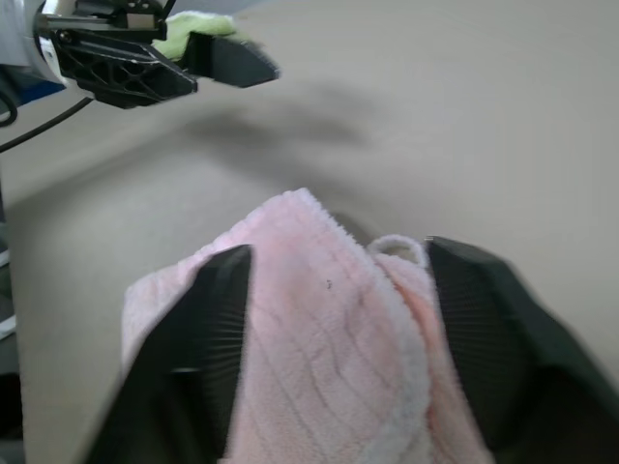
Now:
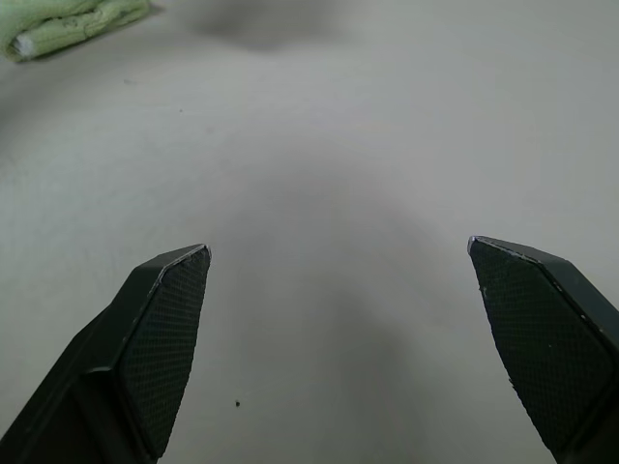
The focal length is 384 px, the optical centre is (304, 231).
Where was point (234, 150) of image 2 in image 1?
[339, 171]
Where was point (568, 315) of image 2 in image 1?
on the gripper
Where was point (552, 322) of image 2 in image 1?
on the gripper
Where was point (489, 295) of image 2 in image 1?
on the gripper
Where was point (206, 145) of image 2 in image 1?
[313, 166]
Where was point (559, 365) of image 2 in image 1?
on the gripper
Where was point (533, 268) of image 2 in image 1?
on the gripper
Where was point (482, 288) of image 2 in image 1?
on the gripper
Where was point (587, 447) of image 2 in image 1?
on the gripper
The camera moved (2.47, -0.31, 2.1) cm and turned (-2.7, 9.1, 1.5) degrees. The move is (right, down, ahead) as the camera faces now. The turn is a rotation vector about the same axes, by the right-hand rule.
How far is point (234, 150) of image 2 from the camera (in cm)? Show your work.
Match in image 1: (339, 171)
Lens distortion: small
Corrected for the turn = (339, 171) rotated by (2.7, -9.1, -1.5) degrees = (276, 152)
Disparity in x = 276 − 234 = 42 px
Pixels from centre = 276 − 304 = -28 px
Depth = (focal length × move right − pixels from centre × move ahead) / disparity = (384 × 2.47 − (-28) × 2.1) / 42 = (948.48 − (-58.8)) / 42 = 1007.28 / 42 = 24.0 cm
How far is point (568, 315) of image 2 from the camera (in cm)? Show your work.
Match in image 1: it moves with the camera, so can't triangulate
Depth by eye ≈ 6.5 cm
